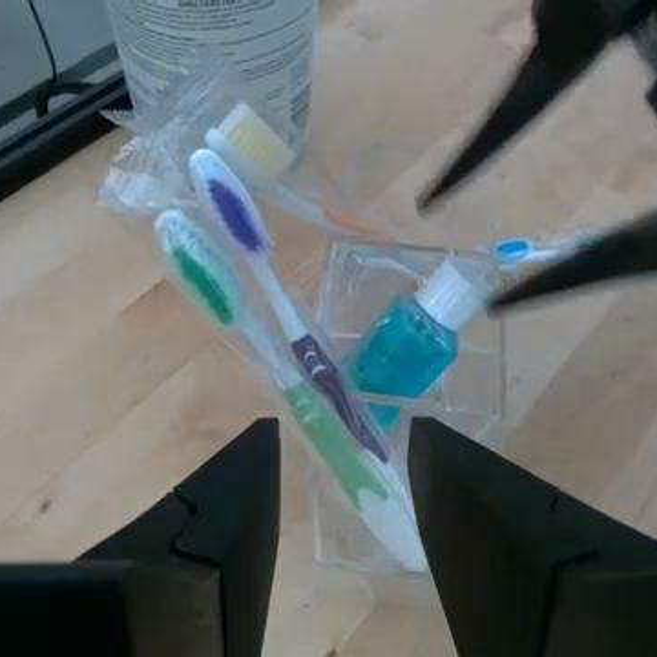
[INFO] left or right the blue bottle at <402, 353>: right
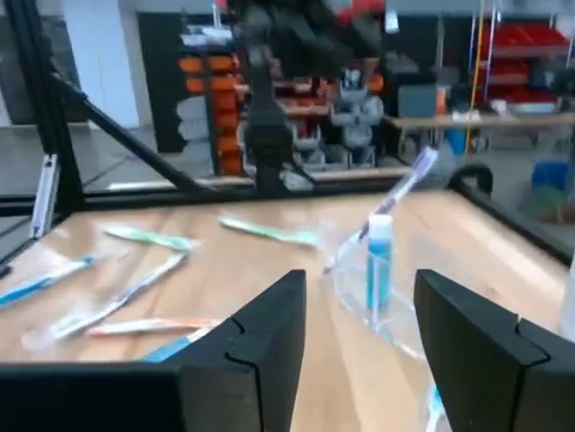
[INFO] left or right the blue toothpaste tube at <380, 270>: right
